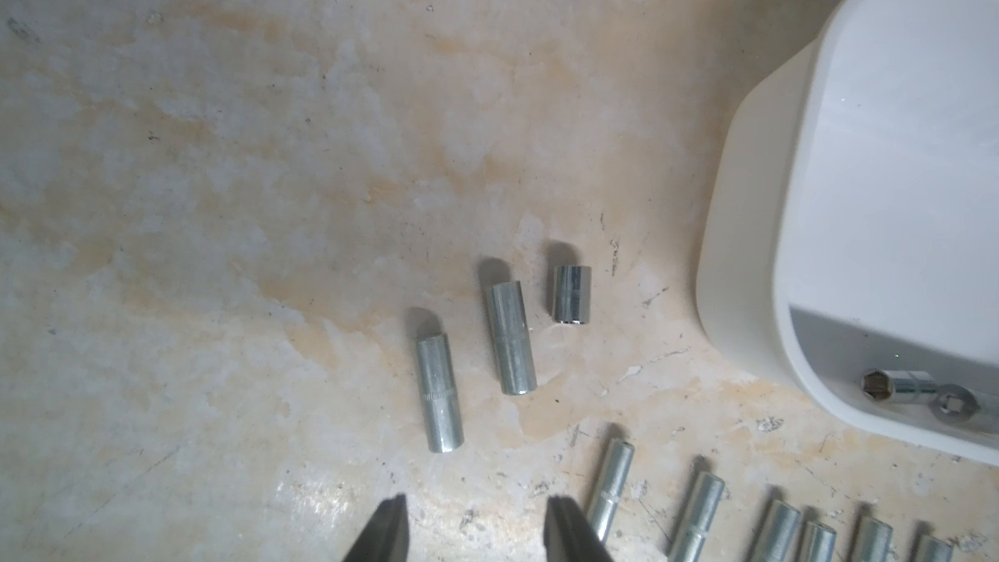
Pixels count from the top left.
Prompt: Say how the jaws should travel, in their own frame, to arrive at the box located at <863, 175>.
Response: 0.201 m to the right; 0.040 m up; 0.156 m forward

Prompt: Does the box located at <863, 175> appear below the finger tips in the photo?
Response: no

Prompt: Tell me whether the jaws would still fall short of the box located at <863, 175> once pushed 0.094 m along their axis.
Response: yes

